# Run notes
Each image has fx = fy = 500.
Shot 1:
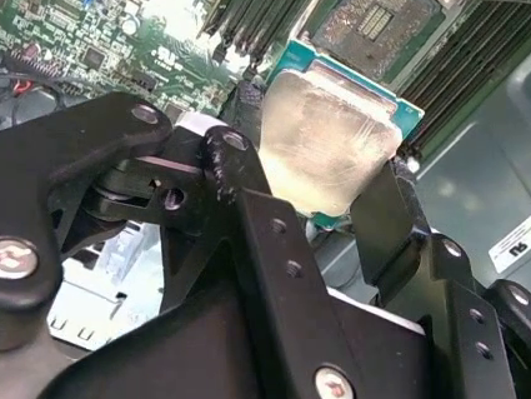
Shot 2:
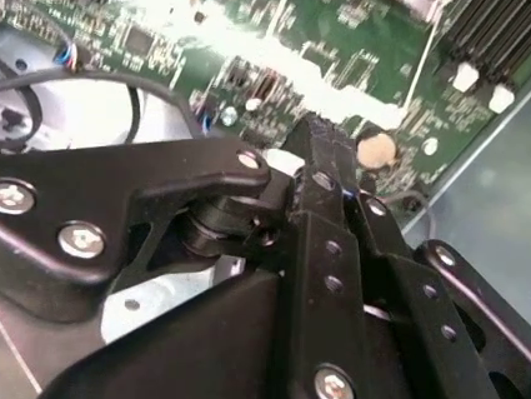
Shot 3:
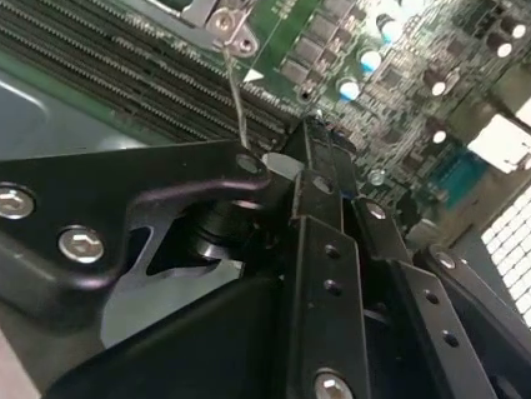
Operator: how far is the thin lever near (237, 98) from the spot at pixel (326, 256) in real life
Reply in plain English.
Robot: About 5.2 inches.
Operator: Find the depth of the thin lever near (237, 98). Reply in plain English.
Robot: It's 8.2 inches away.
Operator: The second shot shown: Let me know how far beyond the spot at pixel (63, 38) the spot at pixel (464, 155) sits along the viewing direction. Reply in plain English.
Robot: I'd say 1.5 inches.
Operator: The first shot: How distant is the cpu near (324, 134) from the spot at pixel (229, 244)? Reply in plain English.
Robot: Roughly 2.5 inches.
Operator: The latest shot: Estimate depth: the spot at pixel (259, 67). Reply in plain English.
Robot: 8.0 inches or so.
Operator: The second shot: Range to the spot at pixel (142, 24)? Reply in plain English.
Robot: 8.5 inches.
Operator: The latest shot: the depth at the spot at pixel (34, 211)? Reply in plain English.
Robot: It's roughly 2.8 inches from the lens.
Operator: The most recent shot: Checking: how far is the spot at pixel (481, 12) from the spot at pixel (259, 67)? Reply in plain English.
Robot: 3.6 inches or so.
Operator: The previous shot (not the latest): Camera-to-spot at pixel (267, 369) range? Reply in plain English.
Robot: Roughly 2.7 inches from the viewpoint.
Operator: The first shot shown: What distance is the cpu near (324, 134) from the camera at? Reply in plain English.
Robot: Roughly 5.6 inches.
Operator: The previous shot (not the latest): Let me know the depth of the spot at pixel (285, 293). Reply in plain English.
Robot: It's roughly 3.2 inches from the lens.
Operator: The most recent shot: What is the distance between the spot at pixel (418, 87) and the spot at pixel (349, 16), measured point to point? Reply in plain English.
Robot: Close to 1.7 inches.
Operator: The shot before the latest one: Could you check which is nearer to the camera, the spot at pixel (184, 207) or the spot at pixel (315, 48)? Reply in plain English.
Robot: The nearer one is the spot at pixel (184, 207).
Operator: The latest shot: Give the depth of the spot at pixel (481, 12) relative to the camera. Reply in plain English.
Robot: 7.3 inches, roughly.
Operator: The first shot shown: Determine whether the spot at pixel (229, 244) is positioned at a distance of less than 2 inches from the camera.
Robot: no
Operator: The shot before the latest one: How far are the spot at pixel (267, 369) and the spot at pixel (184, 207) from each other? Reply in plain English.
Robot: I'd say 2.0 inches.
